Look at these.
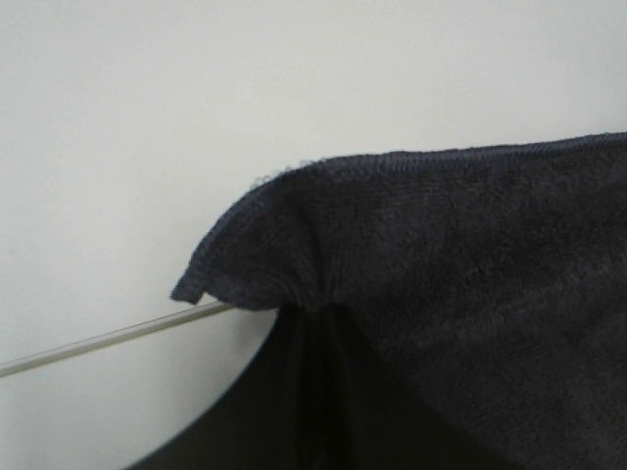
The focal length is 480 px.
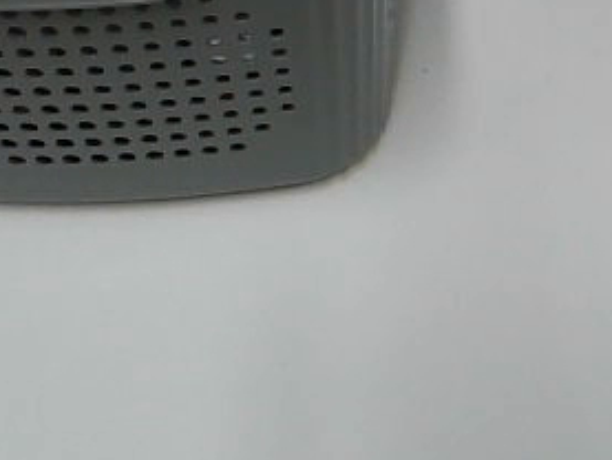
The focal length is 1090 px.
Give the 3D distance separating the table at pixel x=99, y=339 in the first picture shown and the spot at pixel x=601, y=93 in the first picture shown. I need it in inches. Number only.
10.7

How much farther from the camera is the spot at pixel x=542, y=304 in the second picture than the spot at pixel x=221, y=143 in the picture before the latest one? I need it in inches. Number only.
6.8

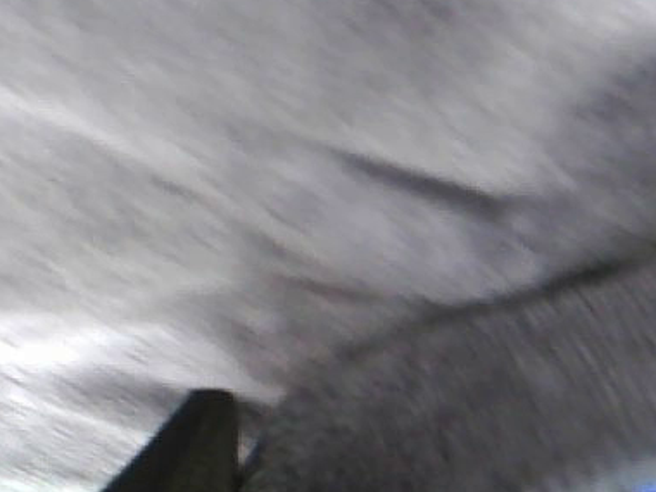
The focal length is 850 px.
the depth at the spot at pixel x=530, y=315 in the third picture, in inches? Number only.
3.6

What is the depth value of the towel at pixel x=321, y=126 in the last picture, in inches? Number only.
3.3

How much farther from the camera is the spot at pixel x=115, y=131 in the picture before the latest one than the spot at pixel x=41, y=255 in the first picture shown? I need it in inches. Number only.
8.2

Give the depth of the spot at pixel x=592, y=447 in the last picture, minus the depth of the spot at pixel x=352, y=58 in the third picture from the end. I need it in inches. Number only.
-7.6

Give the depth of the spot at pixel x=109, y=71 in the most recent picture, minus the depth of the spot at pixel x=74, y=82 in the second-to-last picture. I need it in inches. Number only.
-11.4

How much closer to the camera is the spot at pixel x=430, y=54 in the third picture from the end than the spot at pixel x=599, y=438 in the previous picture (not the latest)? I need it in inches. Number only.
3.7

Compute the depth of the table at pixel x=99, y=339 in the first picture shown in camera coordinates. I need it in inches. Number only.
6.7

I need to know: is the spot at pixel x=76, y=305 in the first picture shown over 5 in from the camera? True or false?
true

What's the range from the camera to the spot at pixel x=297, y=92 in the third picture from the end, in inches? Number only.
10.1

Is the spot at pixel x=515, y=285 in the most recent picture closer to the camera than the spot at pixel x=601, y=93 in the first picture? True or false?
true

